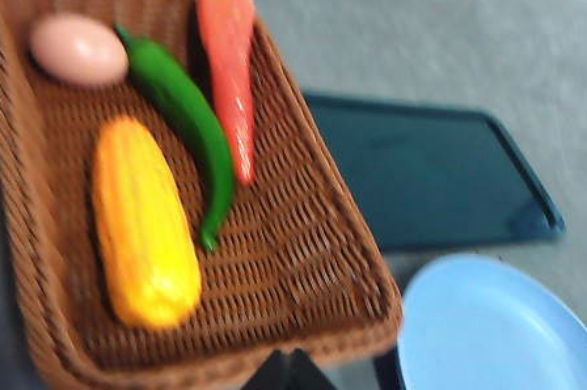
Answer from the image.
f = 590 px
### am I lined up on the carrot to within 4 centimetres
no

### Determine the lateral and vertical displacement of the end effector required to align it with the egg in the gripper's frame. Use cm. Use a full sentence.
The alignment correction needed for the egg in the gripper's own frame is 13.9 centimetres left and 4.1 centimetres up.

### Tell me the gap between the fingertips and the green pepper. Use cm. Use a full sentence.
From the end effector fingertips to the green pepper it is 31.5 centimetres.

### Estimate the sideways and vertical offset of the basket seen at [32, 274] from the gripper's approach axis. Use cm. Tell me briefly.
Shift 11.5 centimetres left and 4.3 centimetres down.

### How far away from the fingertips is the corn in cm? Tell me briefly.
The corn sits 20.3 centimetres from the gripper's fingertips.

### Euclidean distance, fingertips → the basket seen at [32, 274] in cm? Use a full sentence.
The Euclidean distance from the gripper fingertips to the basket is 18.4 centimetres.

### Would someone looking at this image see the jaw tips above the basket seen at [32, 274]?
No.

